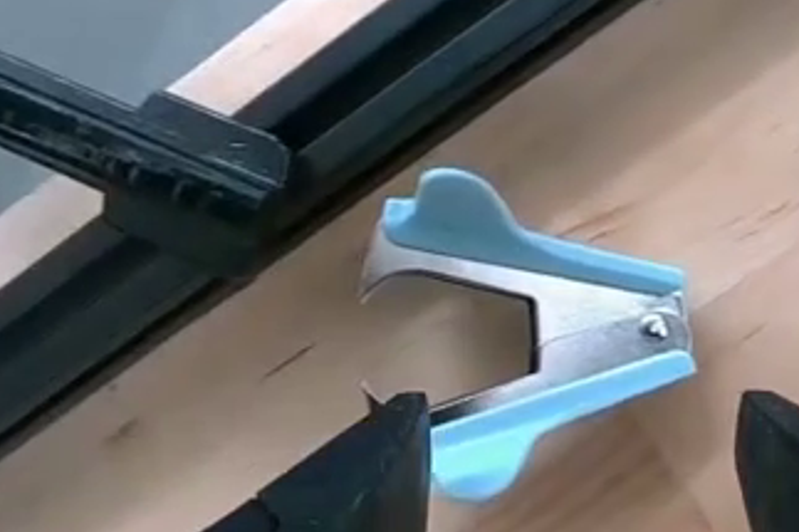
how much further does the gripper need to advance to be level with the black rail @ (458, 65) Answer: approximately 4.4cm
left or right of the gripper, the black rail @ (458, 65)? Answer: left
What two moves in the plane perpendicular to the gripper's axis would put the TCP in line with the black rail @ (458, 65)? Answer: left: 2.1cm and up: 4.2cm
